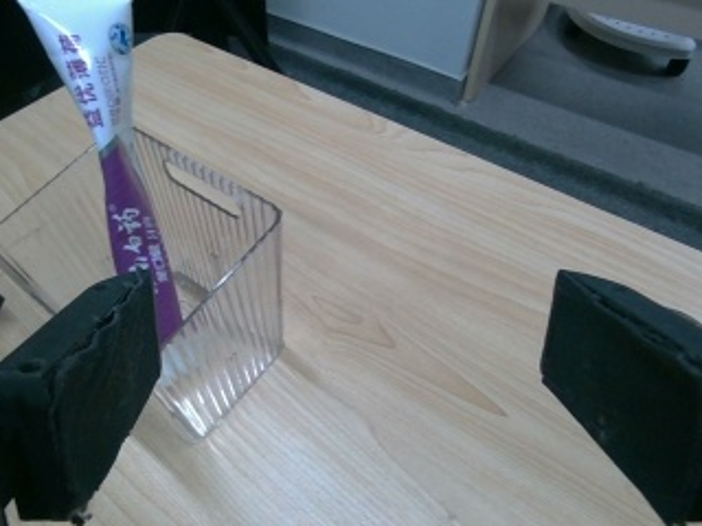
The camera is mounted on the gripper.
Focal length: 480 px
What distance is there between pixel (667, 64) and pixel (483, 430), in inches?

~68.2 inches.

Going by depth from the camera, is pixel (518, 270) the nearer one relative to pixel (77, 95)? (yes/no)

No.

Is pixel (683, 474) located more distant from the camera compared to pixel (483, 430)? (yes/no)

No.

Guess how far pixel (667, 64) is from the lens. Give it in inches.

~61.4 inches.

what depth is pixel (327, 71) at
Give it in inches.

~61.5 inches.

